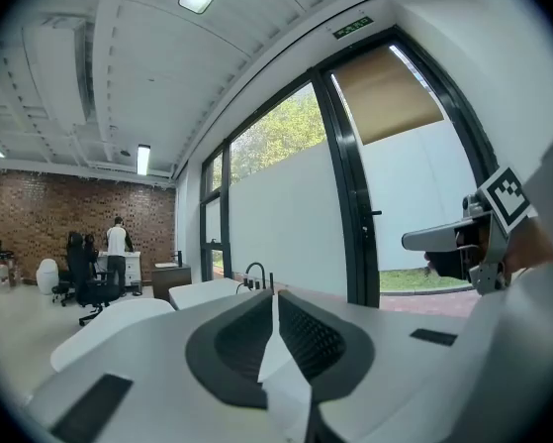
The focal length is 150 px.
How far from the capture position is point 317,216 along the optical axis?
4.401ft

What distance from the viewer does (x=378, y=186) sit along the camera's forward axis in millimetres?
966

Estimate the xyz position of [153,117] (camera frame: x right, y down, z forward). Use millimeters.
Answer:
(-2381, -1947, 2020)

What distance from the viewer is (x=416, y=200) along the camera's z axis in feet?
2.555

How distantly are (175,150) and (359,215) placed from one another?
169.55 inches

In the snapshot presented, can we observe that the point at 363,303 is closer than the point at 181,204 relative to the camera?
Yes

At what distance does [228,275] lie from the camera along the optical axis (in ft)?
7.725

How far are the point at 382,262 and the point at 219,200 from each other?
282.2cm

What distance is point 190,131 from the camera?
2664 millimetres

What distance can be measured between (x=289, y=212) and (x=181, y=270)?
6.018 ft

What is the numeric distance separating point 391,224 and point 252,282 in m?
1.550

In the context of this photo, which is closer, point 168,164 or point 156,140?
point 156,140

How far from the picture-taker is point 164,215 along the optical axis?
436.9 cm

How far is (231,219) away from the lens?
2.442 meters

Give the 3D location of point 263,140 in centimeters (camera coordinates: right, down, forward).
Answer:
(-19.0, -116.1, 196.2)

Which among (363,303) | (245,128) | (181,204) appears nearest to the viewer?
(363,303)

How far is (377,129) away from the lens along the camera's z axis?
93.1cm

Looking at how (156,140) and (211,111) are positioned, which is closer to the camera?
(211,111)

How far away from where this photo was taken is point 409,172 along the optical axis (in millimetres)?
805

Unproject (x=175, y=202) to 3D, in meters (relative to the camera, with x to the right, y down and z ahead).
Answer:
(-3.518, -0.616, 4.640)

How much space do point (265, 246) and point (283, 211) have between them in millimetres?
500

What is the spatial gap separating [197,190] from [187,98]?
2164mm

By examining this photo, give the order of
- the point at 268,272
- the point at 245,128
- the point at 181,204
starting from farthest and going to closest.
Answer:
the point at 181,204 → the point at 245,128 → the point at 268,272
